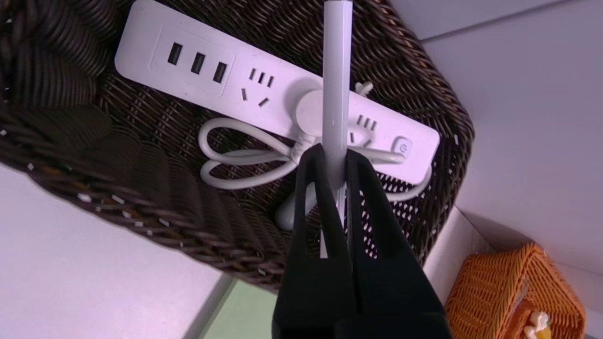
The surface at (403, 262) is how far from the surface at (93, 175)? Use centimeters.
Roughly 13.6 centimetres.
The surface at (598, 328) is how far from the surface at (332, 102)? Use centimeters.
Roughly 78.5 centimetres.
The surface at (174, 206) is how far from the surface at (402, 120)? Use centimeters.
Roughly 17.5 centimetres.
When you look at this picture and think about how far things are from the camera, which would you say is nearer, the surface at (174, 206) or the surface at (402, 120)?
The closer one is the surface at (174, 206).
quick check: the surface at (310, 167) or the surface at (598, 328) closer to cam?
The surface at (310, 167), it seems.
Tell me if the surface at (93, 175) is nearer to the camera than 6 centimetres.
no
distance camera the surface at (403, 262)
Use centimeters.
That's 8.1 centimetres.
